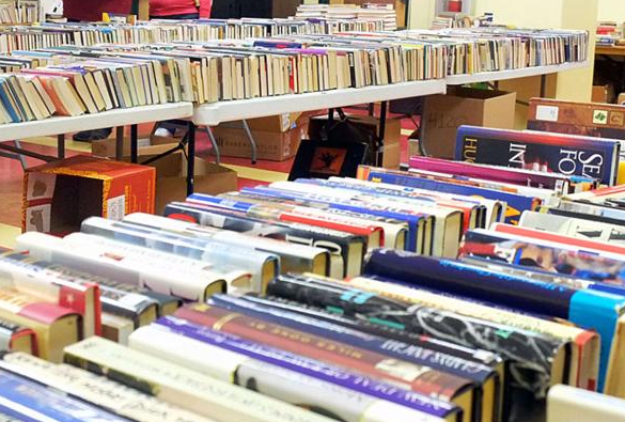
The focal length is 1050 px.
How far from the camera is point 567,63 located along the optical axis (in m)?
6.46

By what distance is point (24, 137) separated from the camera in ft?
12.2

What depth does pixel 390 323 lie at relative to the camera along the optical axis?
3.77 ft

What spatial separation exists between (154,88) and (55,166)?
49 cm

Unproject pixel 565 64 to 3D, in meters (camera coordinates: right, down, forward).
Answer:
(1.51, -0.88, 6.42)

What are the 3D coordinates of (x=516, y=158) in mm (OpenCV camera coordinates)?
(477, -123, 2518)

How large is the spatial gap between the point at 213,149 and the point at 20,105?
3.48m

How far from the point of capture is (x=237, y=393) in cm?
96

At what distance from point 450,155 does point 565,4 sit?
5.83 ft

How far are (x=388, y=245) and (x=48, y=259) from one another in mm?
476

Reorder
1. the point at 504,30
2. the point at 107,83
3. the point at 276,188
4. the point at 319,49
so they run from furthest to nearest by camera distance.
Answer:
the point at 504,30, the point at 319,49, the point at 107,83, the point at 276,188

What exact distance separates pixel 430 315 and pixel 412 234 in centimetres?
43

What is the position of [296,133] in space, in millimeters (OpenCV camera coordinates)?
(-114, -543, 7336)

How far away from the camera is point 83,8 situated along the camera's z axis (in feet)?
23.9

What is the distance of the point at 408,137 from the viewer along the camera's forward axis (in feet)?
23.4

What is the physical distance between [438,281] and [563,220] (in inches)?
16.3

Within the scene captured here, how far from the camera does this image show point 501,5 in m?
6.74

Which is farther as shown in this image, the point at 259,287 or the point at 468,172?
the point at 468,172

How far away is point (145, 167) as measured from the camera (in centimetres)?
404

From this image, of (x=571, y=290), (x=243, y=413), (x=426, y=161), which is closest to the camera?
(x=243, y=413)

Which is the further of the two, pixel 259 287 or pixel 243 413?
pixel 259 287

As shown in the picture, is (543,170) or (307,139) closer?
(543,170)

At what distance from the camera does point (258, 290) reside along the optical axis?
1.29 metres
